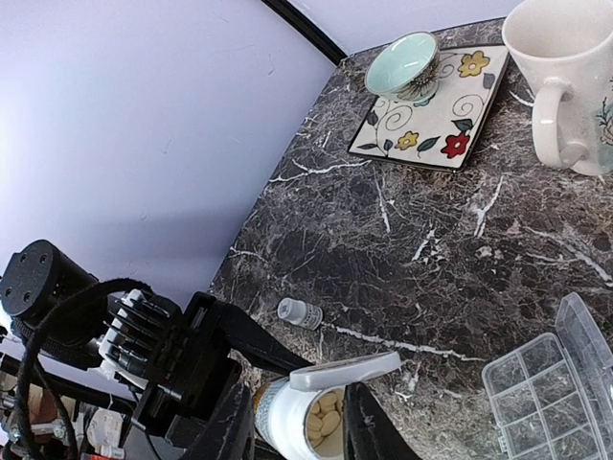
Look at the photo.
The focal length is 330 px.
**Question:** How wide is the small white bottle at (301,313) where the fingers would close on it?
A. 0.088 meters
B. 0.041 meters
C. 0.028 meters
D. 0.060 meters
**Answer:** C

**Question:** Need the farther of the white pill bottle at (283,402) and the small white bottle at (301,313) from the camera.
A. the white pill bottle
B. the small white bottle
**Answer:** B

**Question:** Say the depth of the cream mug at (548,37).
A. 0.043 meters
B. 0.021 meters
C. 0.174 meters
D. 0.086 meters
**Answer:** C

